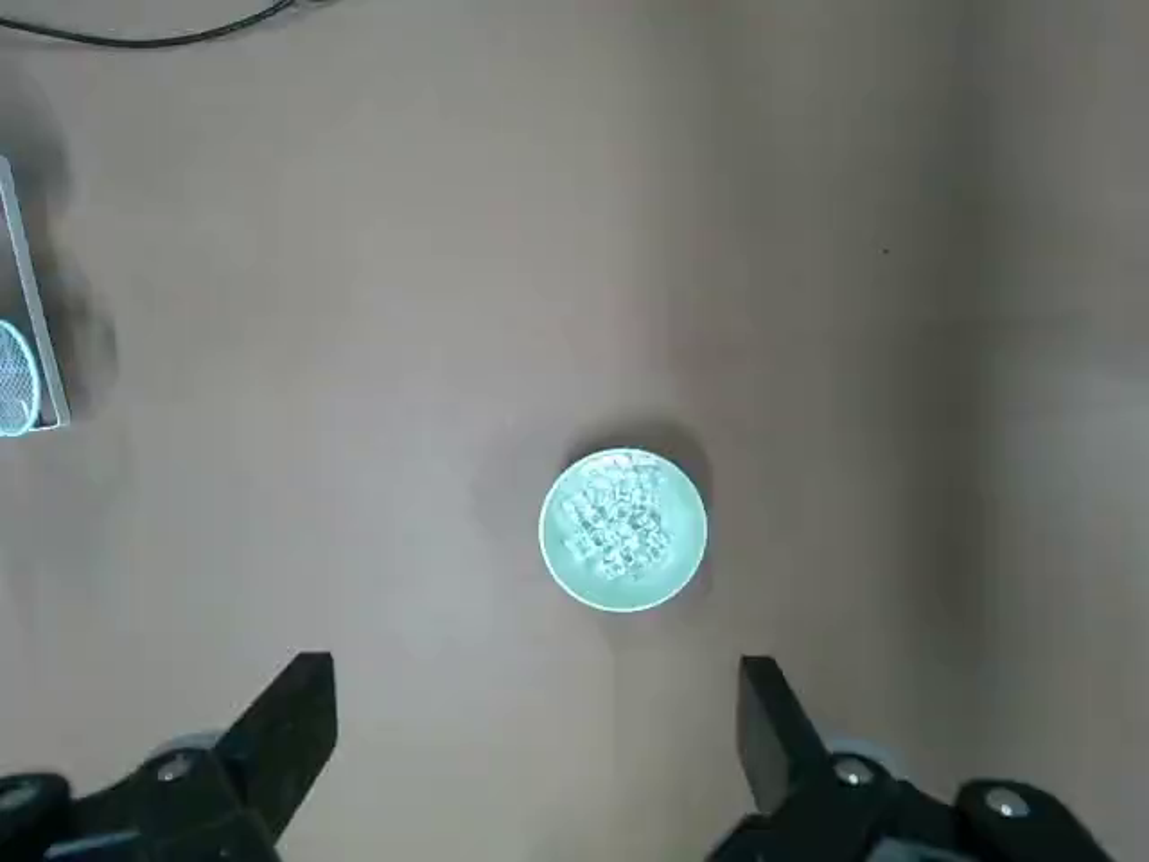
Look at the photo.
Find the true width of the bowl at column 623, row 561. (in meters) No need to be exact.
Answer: 0.14 meters
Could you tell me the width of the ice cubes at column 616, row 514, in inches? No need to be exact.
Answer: It measures about 3 inches.
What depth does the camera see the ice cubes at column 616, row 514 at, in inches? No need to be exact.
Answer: About 23 inches from the camera.
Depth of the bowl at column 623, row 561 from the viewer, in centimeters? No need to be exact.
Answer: The camera is 60 centimeters from the bowl at column 623, row 561.
